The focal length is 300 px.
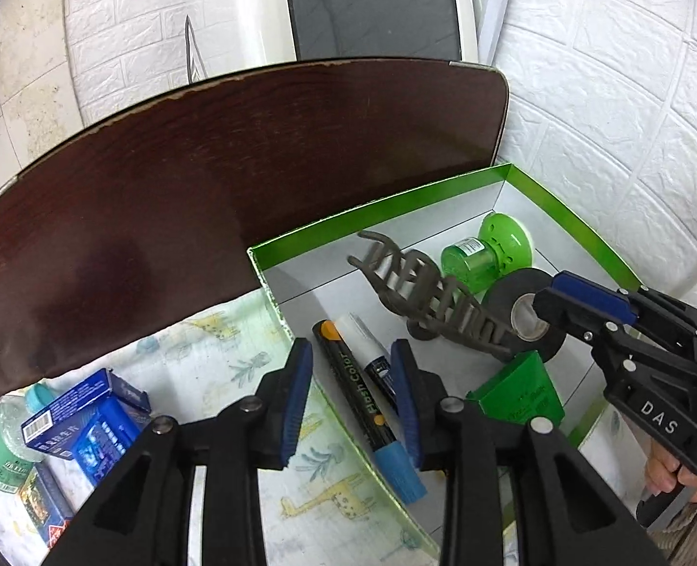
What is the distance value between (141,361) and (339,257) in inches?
7.13

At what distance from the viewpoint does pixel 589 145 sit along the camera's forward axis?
0.18 metres

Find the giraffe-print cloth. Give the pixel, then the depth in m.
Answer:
(218, 353), 0.207 m

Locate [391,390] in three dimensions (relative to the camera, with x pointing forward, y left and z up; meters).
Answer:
(0.182, -0.027, -0.069)

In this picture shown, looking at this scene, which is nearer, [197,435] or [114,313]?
[197,435]

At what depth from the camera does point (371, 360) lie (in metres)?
0.20

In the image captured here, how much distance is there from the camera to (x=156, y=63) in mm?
386

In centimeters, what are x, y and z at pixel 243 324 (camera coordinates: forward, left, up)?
(22.0, 8.1, -3.2)

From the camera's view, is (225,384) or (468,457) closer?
(468,457)

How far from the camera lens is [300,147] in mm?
158

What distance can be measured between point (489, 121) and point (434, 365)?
21.5cm

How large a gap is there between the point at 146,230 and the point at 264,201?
7.3cm

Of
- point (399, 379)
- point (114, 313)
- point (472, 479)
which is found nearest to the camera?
point (472, 479)

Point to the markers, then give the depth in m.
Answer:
[364, 393], 0.180 m

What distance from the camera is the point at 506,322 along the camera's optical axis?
0.636 feet

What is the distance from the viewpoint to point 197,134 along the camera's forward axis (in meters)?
0.12

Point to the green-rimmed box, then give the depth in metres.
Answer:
(575,221), 0.227 metres

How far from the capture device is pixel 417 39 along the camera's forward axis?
0.584 ft

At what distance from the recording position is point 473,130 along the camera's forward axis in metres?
0.22

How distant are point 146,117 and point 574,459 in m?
0.20
